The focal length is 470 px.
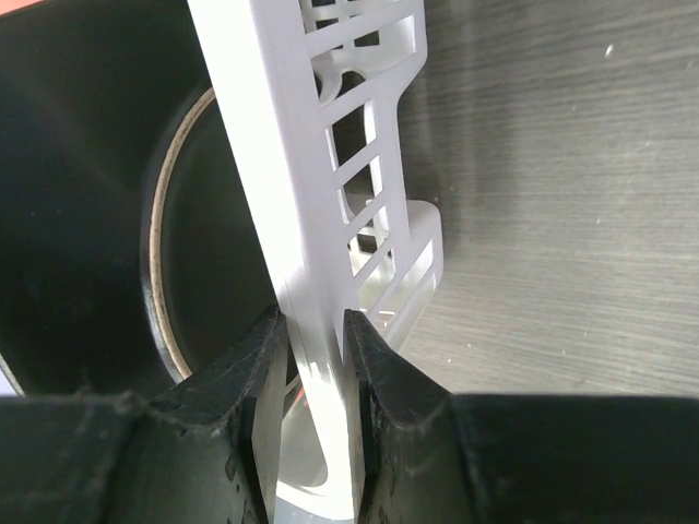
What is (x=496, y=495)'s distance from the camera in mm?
34

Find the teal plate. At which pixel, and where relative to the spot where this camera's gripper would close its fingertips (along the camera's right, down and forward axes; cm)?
(45,164), offset (-6.0, -4.0, -4.3)

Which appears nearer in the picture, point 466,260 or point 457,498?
point 457,498

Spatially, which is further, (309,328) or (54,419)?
(309,328)

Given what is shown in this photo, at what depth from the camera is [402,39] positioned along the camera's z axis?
0.191 meters

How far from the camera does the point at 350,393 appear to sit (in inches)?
5.13

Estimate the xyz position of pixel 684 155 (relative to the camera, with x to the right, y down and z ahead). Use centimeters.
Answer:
(12.9, -4.1, 18.8)

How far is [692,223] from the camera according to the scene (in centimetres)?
19.9

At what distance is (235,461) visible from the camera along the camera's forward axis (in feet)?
0.223

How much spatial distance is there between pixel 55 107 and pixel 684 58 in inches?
7.95

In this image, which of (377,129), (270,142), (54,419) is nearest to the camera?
(54,419)

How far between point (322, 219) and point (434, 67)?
13.9 centimetres

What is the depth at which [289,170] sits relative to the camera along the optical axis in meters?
0.100

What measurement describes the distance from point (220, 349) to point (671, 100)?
18.7 centimetres

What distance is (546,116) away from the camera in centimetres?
20.7

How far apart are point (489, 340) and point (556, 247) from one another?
8.0 cm

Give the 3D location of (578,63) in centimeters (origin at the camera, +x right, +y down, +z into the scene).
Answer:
(9.0, -7.8, 19.0)

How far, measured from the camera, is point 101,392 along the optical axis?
0.408ft
